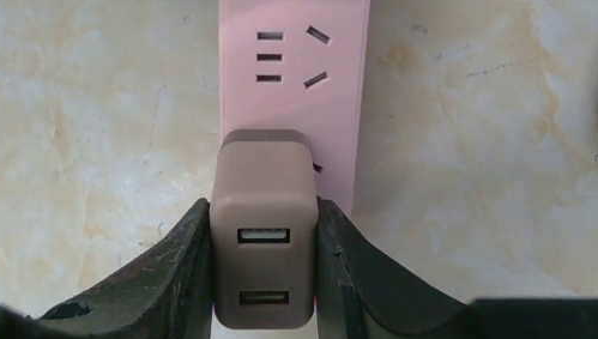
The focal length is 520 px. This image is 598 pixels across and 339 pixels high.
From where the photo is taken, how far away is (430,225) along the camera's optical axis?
20.3 cm

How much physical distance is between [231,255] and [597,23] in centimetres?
16.8

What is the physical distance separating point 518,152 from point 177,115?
0.14 m

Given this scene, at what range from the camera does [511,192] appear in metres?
0.20

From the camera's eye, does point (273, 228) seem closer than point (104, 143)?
Yes

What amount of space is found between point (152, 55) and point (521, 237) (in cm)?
16.4

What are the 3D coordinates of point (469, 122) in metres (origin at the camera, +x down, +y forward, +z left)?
(-0.018, 0.202, -0.066)

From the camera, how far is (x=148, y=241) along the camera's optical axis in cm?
21.3

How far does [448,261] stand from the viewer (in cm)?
20.2

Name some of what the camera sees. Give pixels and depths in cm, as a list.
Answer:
- plug (264, 242): 12.6 cm

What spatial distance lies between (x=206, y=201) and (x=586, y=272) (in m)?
0.15

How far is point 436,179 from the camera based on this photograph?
20.3 cm

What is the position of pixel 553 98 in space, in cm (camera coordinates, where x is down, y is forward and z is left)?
(-2.7, 19.9, -9.7)

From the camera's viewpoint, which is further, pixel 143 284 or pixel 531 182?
pixel 531 182

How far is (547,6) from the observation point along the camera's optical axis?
19.9 cm

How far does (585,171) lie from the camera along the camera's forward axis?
7.80 inches

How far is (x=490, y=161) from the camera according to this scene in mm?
201

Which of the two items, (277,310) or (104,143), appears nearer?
(277,310)
